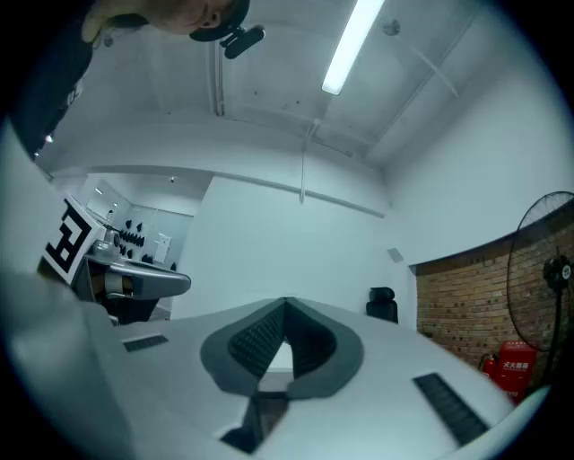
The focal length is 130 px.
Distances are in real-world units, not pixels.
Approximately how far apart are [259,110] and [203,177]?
1.428m

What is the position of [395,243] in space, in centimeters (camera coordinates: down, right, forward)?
(18.9, 139.9, 153.3)

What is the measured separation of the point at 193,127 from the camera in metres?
1.469

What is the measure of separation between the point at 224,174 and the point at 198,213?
0.512 m

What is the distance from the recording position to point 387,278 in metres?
1.427

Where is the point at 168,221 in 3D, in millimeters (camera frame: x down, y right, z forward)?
(-168, -2476, 2202)

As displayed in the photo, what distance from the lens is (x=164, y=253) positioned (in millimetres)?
1998

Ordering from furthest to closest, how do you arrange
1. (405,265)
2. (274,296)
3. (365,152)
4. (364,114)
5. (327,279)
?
(365,152) → (364,114) → (405,265) → (327,279) → (274,296)

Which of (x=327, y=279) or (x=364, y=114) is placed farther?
(x=364, y=114)

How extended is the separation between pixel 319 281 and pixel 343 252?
434 millimetres

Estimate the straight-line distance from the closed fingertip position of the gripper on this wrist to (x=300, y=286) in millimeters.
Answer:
1153

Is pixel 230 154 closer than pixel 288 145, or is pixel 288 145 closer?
pixel 230 154

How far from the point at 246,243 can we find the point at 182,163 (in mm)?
1240

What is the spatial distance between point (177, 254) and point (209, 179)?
1681 millimetres

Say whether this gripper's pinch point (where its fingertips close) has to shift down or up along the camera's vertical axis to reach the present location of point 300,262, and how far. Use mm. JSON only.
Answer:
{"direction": "down", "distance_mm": 257}

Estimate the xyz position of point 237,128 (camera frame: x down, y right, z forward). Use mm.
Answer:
(-1498, -777, 1645)

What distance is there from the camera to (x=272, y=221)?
1.324 m

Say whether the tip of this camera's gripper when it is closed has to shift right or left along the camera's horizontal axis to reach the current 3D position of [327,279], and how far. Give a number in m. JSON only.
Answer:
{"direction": "right", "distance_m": 0.375}

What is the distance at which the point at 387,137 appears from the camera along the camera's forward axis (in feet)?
5.242

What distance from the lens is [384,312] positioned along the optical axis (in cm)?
112.5

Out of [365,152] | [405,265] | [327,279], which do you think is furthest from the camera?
[365,152]

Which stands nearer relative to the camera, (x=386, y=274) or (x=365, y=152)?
(x=386, y=274)

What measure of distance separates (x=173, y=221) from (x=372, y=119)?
3.996 m

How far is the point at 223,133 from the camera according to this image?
5.066 feet

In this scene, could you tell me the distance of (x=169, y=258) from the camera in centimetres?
200.3

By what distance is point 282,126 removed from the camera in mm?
1838

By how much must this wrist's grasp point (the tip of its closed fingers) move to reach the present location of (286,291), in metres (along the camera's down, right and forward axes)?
(0.485, -0.023, 1.010)
